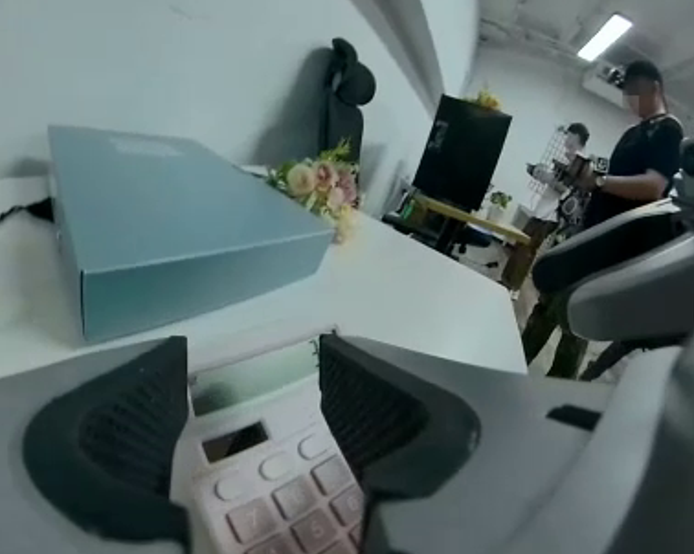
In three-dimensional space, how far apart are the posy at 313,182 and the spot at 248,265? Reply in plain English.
About 20.4 centimeters apart.
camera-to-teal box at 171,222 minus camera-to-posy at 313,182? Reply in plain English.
Something like -20.1 centimeters.
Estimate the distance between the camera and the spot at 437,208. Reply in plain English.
Estimated at 132.4 centimeters.
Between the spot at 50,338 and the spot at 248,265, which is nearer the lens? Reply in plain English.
I'd say the spot at 50,338.
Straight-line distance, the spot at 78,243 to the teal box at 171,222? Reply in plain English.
Estimated: 6.9 centimeters.
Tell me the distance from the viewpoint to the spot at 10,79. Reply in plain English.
About 11.3 centimeters from the camera.
